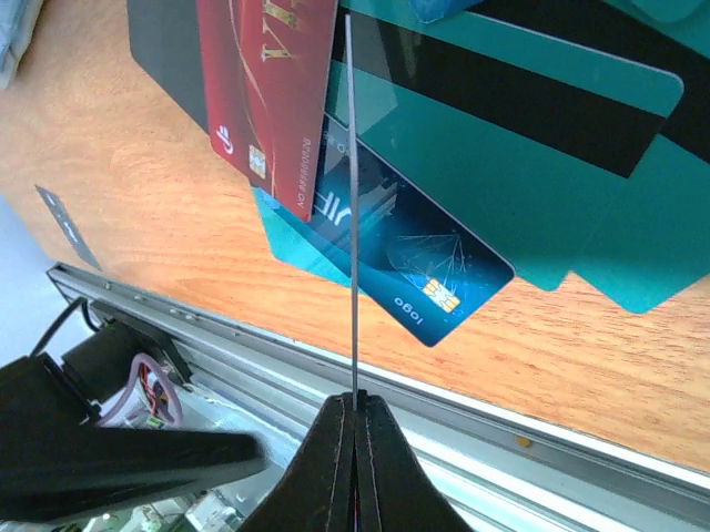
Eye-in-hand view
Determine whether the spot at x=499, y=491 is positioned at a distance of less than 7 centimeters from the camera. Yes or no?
No.

